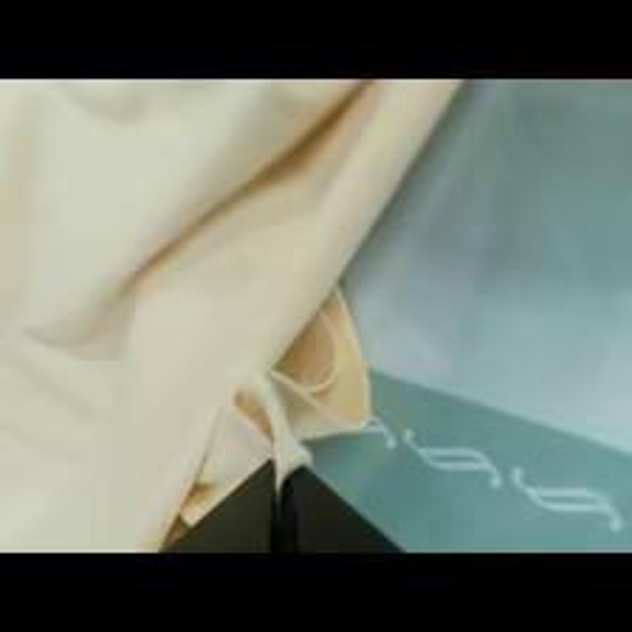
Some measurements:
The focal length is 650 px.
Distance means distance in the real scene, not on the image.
(1) What's the as-the-crow-flies distance from the point at (269,526) to the point at (486,365)?
Solution: Around 8.9 centimeters.
(2) What's the as-the-crow-flies distance from the point at (523,331) to the point at (407,382)?
Solution: Around 4.0 centimeters.
(3) What's the as-the-crow-flies distance from the point at (562,125) to the point at (452,102)?
Solution: Around 3.0 centimeters.
